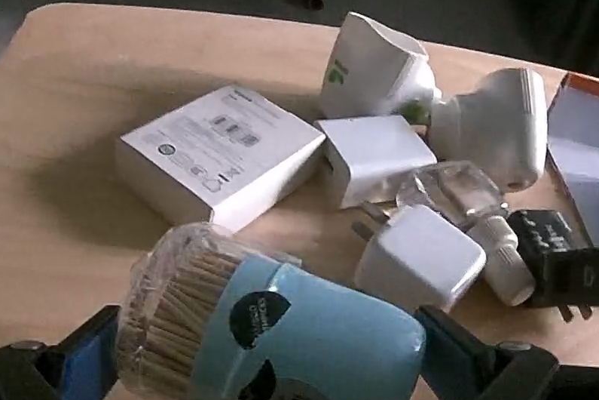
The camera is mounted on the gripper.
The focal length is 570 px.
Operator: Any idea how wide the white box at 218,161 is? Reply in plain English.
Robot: That'd be about 8.1 cm.
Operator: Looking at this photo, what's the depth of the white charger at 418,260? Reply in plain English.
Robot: Somewhere near 20.6 cm.
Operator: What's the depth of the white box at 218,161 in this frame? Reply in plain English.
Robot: 22.9 cm.
